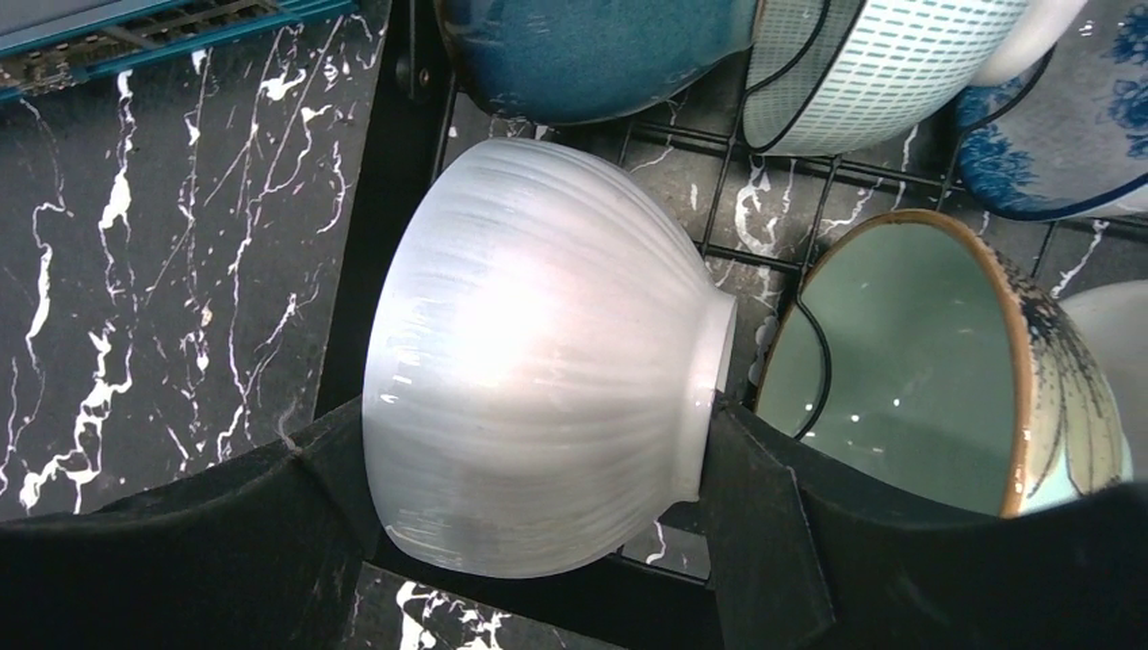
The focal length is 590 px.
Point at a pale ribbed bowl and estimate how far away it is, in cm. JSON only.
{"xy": [551, 335], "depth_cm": 11.1}
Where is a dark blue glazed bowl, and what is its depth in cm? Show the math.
Pixel: (563, 61)
Endpoints: (452, 62), (716, 62)
Apparent size = 716 - 452 = 264 px
Physical size: about 6.7 cm
Depth = focal length * physical size / apparent size = 590 * 6.7 / 264 = 15.0 cm
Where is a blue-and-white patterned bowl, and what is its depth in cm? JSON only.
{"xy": [1053, 163], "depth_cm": 16.8}
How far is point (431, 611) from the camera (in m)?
0.272
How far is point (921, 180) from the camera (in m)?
0.192
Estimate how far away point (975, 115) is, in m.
0.193
